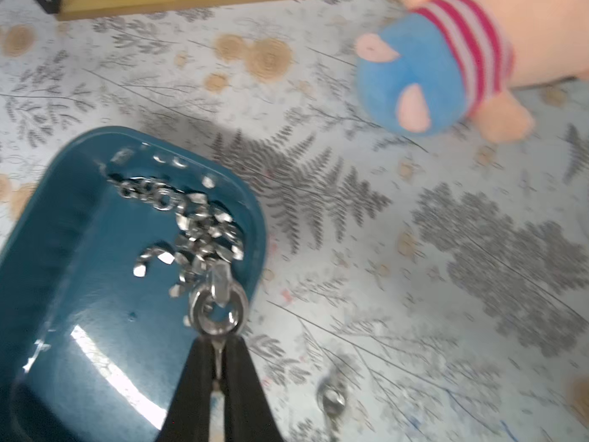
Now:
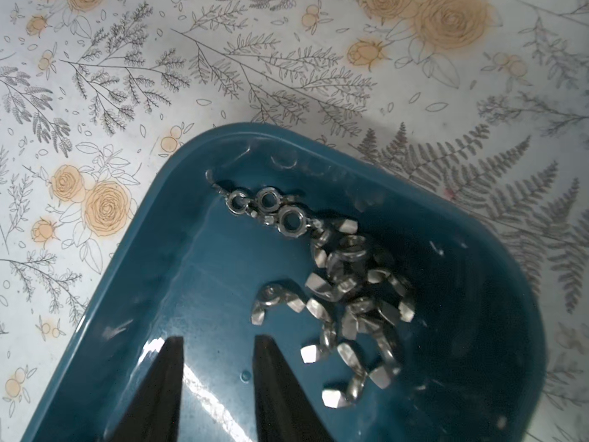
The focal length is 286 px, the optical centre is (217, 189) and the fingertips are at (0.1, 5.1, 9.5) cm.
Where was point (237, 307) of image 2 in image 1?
[126, 266]
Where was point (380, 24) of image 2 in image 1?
[225, 63]
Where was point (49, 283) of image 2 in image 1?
out of view
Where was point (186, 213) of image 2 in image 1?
[84, 197]
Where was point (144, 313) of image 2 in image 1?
[52, 277]
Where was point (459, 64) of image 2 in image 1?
[273, 88]
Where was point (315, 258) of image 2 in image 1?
[178, 223]
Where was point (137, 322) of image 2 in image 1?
[46, 284]
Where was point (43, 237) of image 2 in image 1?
out of view
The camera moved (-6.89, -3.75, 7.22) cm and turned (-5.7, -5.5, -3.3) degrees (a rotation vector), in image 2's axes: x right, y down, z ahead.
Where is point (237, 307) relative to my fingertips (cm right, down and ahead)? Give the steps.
Same point in image 1: (126, 266)
Lens distortion: small
Corrected for the turn = (126, 266) rotated by (5.7, 5.5, 3.3) degrees = (154, 230)
Shift in x = 154 − 237 = -83 px
Pixels from centre = 154 − 217 = -63 px
Depth = (focal length × move right − pixels from centre × move ahead) ÷ shift = (286 × (-6.89) − (-63) × 7.22) ÷ (-83) = (-1970.54 − (-454.86)) ÷ (-83) = -1515.68 ÷ (-83) = 18.3 cm
Right of the camera ≈ 1.3 cm
Down from the camera ≈ 7.1 cm
From the fingertips = (right, down, depth) − fingertips = (1.3, 7.1, 18.3) − (0.1, 5.1, 9.5) = (1.2, 2.0, 8.8) cm
Would closing now pinch that exact spot? no
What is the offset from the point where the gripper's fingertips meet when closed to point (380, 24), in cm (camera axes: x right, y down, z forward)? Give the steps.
Same point in image 1: (225, 63)
Lens distortion: small
Corrected for the turn = (225, 63) rotated by (5.7, 5.5, 3.3) degrees = (262, 28)
Shift in x = 262 − 380 = -118 px
Pixels from centre = 262 − 217 = 45 px
Depth = (focal length × move right − pixels from centre × move ahead) ÷ shift = (286 × (-6.89) − 45 × 7.22) ÷ (-118) = (-1970.54 − 324.9) ÷ (-118) = -2295.44 ÷ (-118) = 19.5 cm
Right of the camera ≈ 11.1 cm
Down from the camera ≈ -10.6 cm
From the fingertips = (right, down, depth) − fingertips = (11.1, -10.6, 19.5) − (0.1, 5.1, 9.5) = (11.0, -15.7, 10.0) cm
Would closing now pinch that exact spot? no
